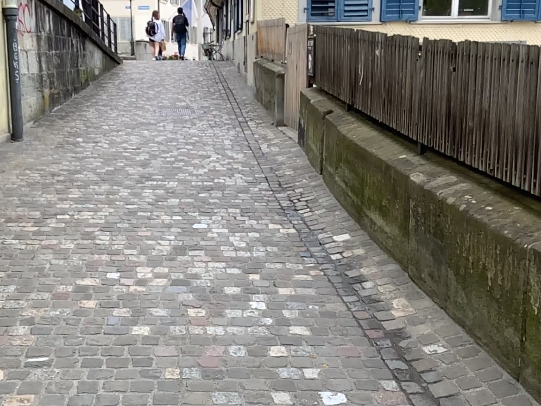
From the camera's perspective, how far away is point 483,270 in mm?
3200

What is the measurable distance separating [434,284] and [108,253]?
1.90m

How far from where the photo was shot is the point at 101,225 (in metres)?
4.92

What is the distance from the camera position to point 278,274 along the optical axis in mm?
4137

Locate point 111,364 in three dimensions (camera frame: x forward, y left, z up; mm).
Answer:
(2963, 644, -657)

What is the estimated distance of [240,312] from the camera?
11.7ft

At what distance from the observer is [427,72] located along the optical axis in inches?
163

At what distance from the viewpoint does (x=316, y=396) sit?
2.82 meters

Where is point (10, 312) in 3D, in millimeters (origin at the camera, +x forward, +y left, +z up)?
(3432, 1225, -519)

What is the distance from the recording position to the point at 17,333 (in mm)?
3202

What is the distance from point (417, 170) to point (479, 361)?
1238 millimetres

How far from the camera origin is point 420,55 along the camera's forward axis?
4.20 m

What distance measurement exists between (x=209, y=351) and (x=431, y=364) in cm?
93

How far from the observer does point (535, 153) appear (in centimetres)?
300

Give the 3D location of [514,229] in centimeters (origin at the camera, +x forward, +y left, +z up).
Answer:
(289, -94, -10)
